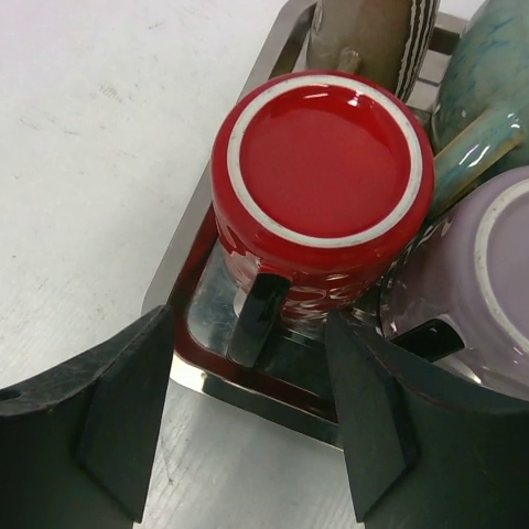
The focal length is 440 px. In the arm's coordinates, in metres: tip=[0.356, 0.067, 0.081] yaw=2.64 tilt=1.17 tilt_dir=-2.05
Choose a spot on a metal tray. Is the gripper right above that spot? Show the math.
Metal tray: at (287, 390)
Where the gripper would land: (252, 325)
Gap right in the image ≈ 0.014 m
Gap up in the image ≈ -0.023 m
Image right, in the arm's axes = (cos(yaw), sin(yaw)) = (cos(2.64), sin(2.64)) = (-0.877, 0.481)
Image up, in the arm's axes = (-sin(yaw), cos(yaw)) = (-0.481, -0.877)
Move = gap right × image right + gap up × image up = 0.014 × (-0.877, 0.481) + (-0.023) × (-0.481, -0.877) = (-0.001, 0.027) m
Goal = tip + move = (0.356, 0.067) + (-0.001, 0.027) = (0.355, 0.094) m
Length of the move = √((-0.001)² + 0.027²) = 0.027 m
Lined up (within 0.02 m)? 0.027 ≥ 0.02, so no
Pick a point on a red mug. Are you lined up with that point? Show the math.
Red mug: at (321, 168)
Where the gripper would land: (252, 325)
Gap right in the image ≈ 0.024 m
Gap up in the image ≈ 0.051 m
Image right, in the arm's axes = (cos(yaw), sin(yaw)) = (cos(2.64), sin(2.64)) = (-0.877, 0.481)
Image up, in the arm's axes = (-sin(yaw), cos(yaw)) = (-0.481, -0.877)
Move = gap right × image right + gap up × image up = 0.024 × (-0.877, 0.481) + 0.051 × (-0.481, -0.877) = (-0.046, -0.033) m
Goal = tip + move = (0.356, 0.067) + (-0.046, -0.033) = (0.310, 0.034) m
Length of the move = √((-0.046)² + (-0.033)²) = 0.057 m
Lined up (within 0.02 m)? 0.057 ≥ 0.02, so no
